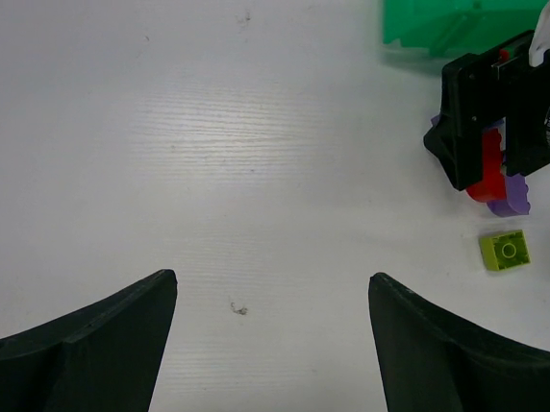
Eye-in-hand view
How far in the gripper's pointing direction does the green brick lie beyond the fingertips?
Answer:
130 mm
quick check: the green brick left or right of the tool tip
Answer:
right
